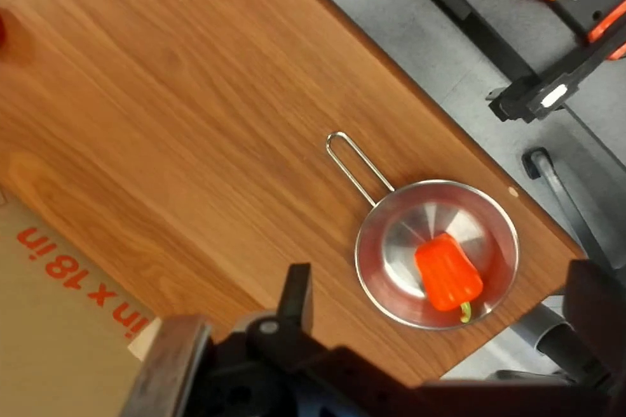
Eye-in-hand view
- the pepper span: 3 in
- width across the pepper: 2 in
- distance from camera to the pan: 17 in
